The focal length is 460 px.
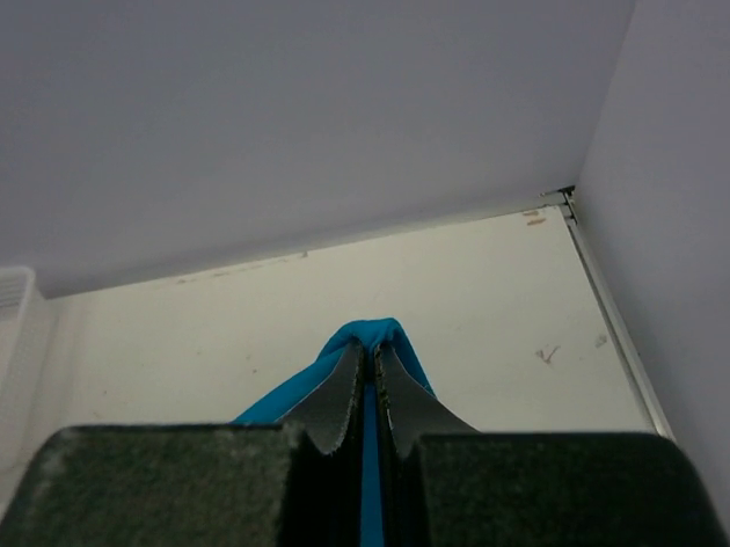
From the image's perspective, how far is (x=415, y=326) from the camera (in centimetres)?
70.2

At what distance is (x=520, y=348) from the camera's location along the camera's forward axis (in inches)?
25.80

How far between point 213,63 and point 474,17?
11.87 inches

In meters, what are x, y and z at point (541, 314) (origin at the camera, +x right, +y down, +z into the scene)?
(0.265, 0.062, 0.676)

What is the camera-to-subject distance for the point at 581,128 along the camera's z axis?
66.9 centimetres

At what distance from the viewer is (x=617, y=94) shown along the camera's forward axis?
1.971 feet

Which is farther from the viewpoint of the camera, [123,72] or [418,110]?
[418,110]

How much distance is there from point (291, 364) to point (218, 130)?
354 millimetres

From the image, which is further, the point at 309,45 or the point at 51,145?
the point at 51,145

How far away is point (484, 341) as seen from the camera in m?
0.670

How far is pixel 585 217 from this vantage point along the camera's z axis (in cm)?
75.6

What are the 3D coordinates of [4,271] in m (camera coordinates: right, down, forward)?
(-0.607, -0.003, 0.772)

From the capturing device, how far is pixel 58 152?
60.6cm

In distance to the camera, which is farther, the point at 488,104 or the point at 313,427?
the point at 488,104

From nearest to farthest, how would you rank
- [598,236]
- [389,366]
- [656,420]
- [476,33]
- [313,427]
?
[313,427] → [389,366] → [476,33] → [656,420] → [598,236]

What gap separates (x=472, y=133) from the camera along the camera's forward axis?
25.86 inches

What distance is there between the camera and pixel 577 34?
0.543 m

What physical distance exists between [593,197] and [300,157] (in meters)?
0.472

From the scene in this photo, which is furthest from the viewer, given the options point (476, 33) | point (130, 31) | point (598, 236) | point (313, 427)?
point (598, 236)

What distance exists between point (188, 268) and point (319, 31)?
49.7 centimetres

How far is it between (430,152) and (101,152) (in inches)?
17.89

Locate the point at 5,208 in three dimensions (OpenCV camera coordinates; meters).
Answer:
(-0.530, -0.096, 0.678)

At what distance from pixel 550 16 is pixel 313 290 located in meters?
0.508
